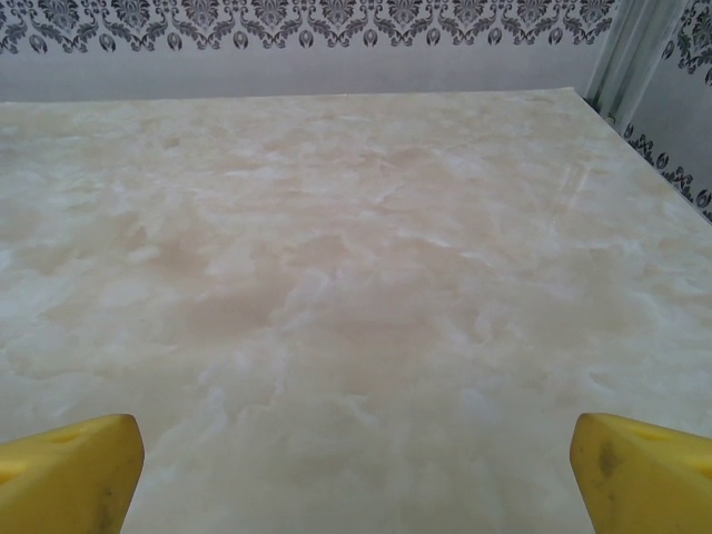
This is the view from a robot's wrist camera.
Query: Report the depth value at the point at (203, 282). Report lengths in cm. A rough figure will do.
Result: 24 cm
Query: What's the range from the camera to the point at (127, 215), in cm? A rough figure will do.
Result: 28 cm
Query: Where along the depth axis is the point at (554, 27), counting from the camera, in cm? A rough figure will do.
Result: 41 cm
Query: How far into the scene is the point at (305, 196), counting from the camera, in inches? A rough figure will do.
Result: 12 in
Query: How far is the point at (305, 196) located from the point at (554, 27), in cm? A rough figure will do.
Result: 31 cm
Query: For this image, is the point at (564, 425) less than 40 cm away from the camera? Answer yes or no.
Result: Yes
